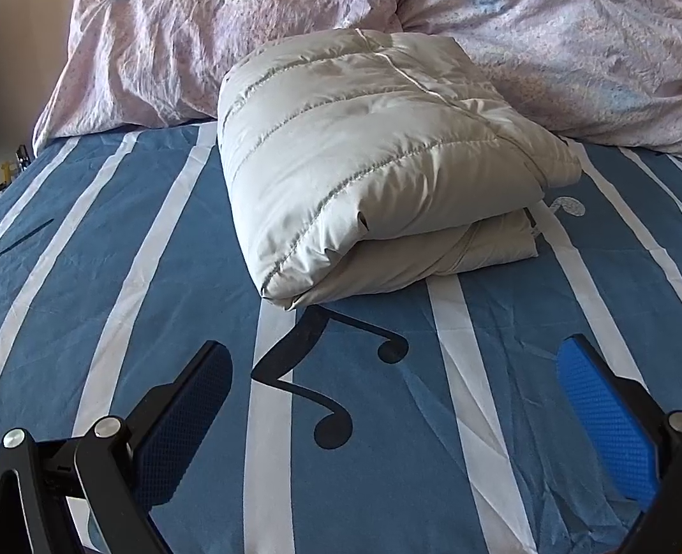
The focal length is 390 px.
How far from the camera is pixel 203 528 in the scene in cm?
18.4

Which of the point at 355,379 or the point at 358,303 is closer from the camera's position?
the point at 355,379

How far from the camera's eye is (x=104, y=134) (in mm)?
508

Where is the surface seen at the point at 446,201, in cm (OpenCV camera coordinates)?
(6.9, -4.9, 24.6)

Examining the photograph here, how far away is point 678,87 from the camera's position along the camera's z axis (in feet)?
1.401

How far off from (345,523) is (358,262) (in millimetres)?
166

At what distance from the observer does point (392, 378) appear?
25.5 cm

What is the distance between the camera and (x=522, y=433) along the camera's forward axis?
21.9 centimetres

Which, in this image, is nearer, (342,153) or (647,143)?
(342,153)

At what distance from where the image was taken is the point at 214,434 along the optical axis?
226 mm

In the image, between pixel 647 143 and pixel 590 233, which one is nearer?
pixel 590 233

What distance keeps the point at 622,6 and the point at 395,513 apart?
0.712m

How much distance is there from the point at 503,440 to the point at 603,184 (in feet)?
1.273

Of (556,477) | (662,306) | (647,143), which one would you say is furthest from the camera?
(647,143)

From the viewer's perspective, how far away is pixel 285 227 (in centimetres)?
25.1

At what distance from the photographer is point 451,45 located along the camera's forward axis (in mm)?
384

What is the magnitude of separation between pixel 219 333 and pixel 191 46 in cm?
40.9

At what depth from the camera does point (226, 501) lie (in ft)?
0.646

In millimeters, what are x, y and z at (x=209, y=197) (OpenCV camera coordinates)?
(-141, -81, 395)

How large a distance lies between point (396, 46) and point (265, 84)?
0.160 metres

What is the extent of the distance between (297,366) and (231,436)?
6.7cm

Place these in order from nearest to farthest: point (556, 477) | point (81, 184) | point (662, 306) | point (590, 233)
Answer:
point (556, 477) < point (662, 306) < point (590, 233) < point (81, 184)

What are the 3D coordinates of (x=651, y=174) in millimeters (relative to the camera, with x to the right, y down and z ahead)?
(476, -146, 450)
